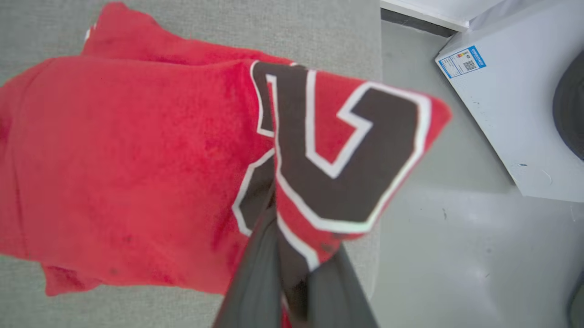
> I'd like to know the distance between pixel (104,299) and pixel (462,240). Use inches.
I'd say 35.2 inches.
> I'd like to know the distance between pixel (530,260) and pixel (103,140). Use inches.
I'd say 51.3 inches.
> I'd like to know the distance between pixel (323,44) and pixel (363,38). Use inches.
I'd say 1.8 inches.
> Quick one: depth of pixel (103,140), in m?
It's roughly 0.122 meters from the lens.
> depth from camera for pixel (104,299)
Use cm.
About 14.5 centimeters from the camera.
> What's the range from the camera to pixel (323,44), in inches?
Close to 7.5 inches.
